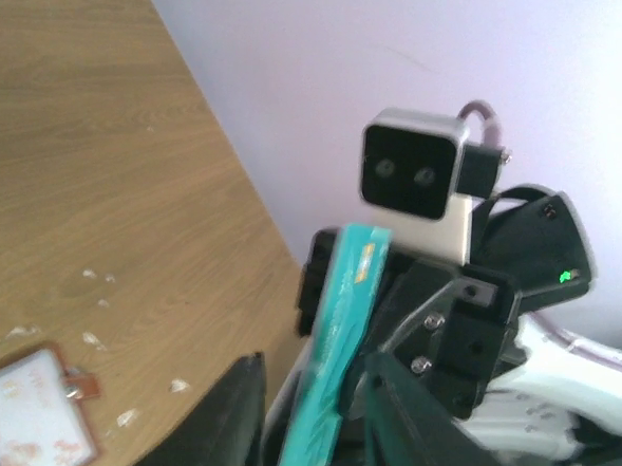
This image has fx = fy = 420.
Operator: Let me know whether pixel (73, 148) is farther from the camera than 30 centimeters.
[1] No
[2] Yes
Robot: 2
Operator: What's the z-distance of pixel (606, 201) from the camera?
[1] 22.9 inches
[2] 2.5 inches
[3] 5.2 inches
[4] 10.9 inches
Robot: 1
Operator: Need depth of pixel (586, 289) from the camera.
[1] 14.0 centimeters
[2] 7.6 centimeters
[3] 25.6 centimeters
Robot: 3
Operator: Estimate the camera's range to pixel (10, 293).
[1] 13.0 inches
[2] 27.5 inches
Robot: 1
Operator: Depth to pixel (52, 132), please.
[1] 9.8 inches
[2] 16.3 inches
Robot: 2
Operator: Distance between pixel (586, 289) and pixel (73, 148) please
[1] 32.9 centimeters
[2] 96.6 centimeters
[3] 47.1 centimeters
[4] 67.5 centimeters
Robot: 3
